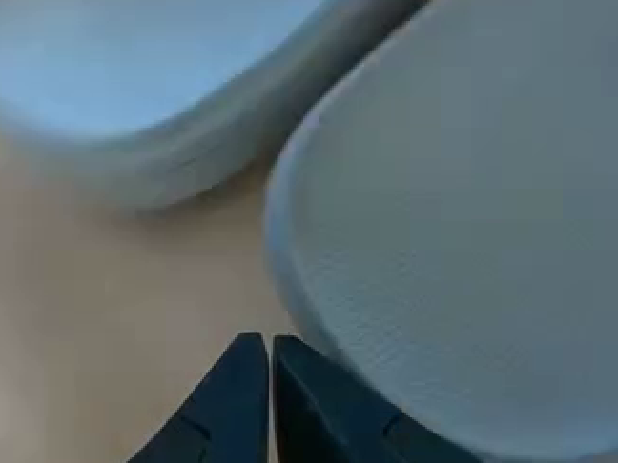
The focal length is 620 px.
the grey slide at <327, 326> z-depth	10.2cm
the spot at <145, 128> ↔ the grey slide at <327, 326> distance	4.9cm
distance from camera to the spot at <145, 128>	11.3cm
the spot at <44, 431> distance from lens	12.9cm
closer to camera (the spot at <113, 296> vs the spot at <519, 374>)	the spot at <519, 374>
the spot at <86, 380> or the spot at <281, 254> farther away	the spot at <86, 380>
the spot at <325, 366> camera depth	9.1cm
